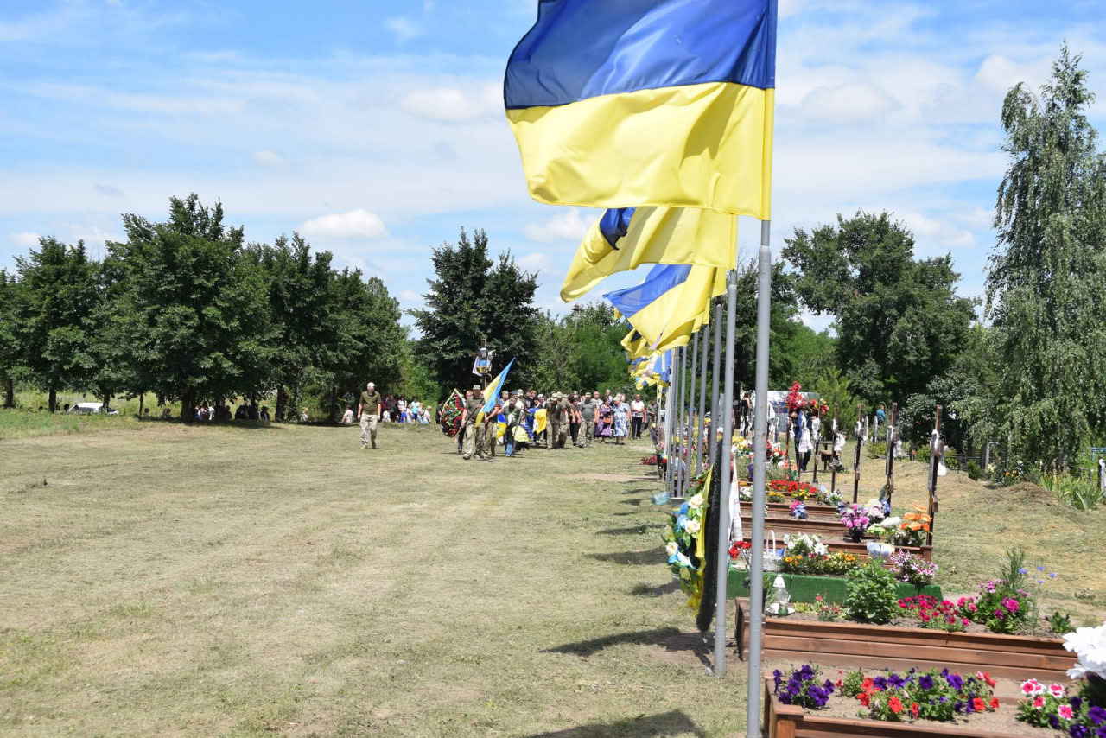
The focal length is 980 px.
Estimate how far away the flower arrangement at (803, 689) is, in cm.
588.3
